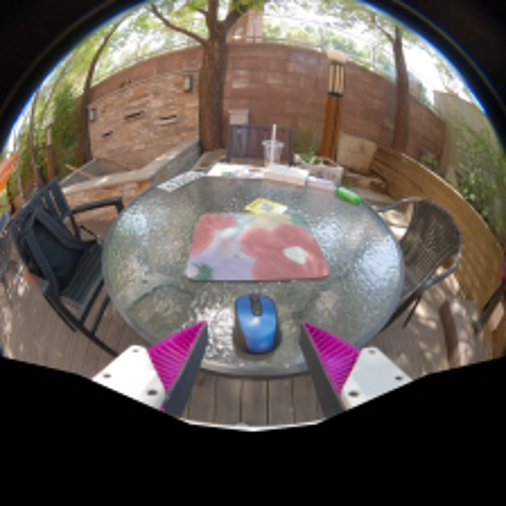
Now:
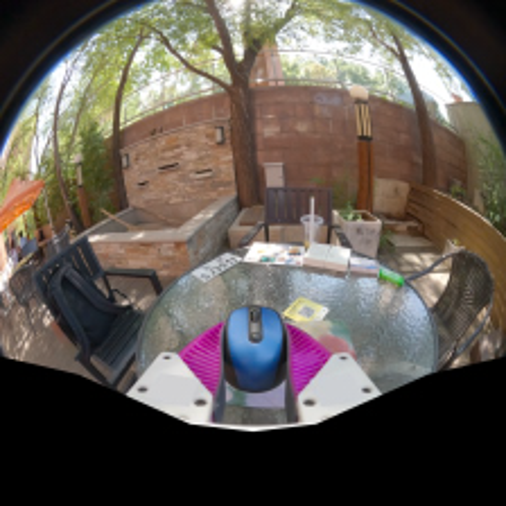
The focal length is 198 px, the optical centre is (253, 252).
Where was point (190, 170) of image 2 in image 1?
[155, 117]
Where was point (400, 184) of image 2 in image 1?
[367, 142]
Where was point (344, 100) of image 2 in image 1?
[321, 61]
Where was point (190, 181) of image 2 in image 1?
[154, 128]
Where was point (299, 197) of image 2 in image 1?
[261, 135]
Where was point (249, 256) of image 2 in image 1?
[212, 172]
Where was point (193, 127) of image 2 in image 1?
[162, 77]
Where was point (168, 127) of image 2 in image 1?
[137, 79]
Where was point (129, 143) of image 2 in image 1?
[98, 97]
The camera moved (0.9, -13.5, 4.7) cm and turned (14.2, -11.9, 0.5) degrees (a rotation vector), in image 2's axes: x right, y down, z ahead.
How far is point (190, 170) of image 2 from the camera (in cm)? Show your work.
Match in image 1: (155, 117)
Lens distortion: too large to triangulate
Depth by eye ≈ 329.3 cm
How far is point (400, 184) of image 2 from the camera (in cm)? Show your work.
Match in image 1: (367, 142)
Lens distortion: too large to triangulate
Depth by eye ≈ 272.4 cm
